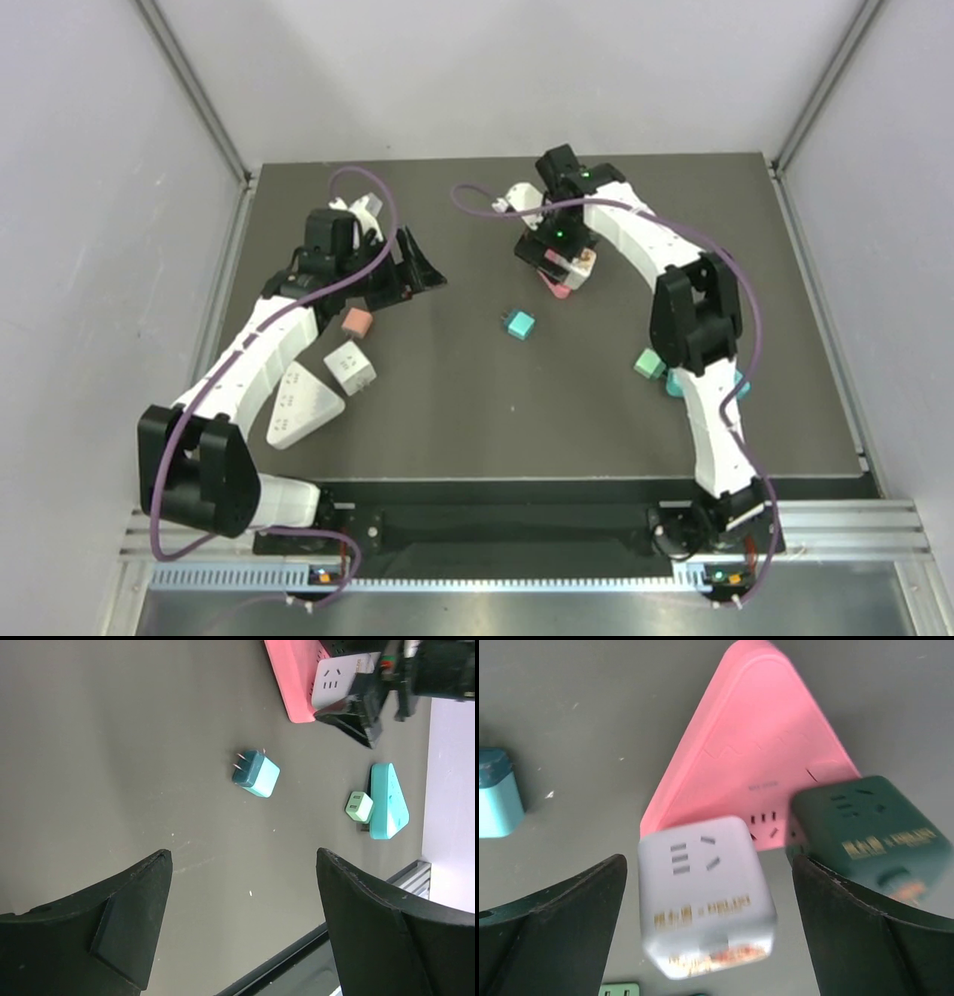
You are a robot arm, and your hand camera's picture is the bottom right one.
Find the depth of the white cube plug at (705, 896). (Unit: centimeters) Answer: 12.0cm.
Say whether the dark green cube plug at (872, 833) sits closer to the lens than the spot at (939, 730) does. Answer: Yes.
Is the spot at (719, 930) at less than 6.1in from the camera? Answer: Yes.
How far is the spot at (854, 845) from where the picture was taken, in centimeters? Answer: 12.5cm.
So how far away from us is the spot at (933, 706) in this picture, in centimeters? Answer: 18.3cm.
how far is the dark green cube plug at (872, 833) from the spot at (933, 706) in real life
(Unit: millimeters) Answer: 118mm.
